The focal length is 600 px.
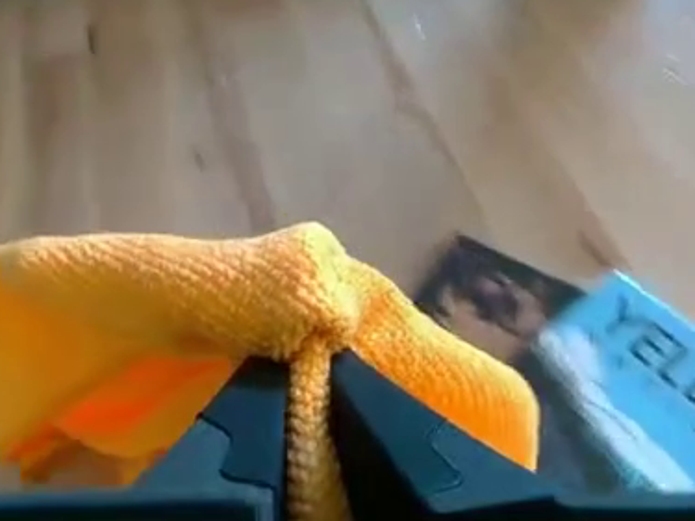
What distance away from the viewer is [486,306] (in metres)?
0.237

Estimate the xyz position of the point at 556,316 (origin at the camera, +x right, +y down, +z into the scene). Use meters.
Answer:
(0.075, 0.020, 0.231)

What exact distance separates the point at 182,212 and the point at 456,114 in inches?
5.58

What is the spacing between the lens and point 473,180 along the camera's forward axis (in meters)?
0.281

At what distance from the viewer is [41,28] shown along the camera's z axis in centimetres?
36.5

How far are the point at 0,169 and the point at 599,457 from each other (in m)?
0.304

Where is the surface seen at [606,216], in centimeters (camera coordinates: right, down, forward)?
(10.7, -1.8, 26.7)

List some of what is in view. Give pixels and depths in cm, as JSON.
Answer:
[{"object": "packet", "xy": [677, 406], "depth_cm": 20.8}]

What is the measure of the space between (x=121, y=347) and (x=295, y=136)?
20.7 cm

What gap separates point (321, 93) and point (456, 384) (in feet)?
0.784

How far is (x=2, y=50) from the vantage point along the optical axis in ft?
1.165

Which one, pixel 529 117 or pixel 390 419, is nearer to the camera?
pixel 390 419

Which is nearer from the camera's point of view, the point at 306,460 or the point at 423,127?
the point at 306,460

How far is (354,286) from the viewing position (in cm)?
10.5

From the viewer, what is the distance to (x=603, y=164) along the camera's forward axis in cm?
28.3

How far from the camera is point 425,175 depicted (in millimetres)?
283

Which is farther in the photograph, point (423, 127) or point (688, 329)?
point (423, 127)

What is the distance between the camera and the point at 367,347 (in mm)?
104
